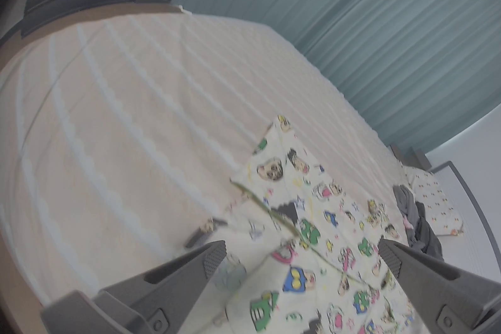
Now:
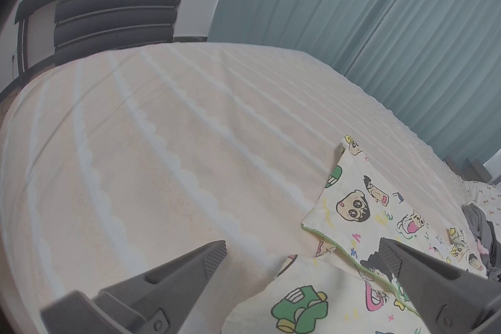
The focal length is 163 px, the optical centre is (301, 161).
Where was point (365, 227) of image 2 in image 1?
[278, 185]
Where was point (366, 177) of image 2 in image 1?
[291, 150]
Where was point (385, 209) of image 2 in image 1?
[304, 176]
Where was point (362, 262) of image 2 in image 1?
[272, 209]
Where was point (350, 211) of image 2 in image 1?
[268, 173]
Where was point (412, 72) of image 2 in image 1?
[371, 61]
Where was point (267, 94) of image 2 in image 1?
[217, 72]
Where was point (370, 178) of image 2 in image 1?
[296, 151]
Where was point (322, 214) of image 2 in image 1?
[245, 173]
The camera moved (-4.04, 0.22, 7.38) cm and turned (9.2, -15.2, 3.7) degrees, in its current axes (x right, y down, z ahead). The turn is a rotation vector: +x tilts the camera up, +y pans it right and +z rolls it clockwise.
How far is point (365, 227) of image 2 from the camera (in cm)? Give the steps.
Match in image 1: (278, 185)
Lens distortion: too large to triangulate
Depth ≈ 17.8 cm
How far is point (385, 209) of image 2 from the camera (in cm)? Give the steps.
Match in image 1: (304, 176)
Lens distortion: too large to triangulate
Depth ≈ 24.9 cm
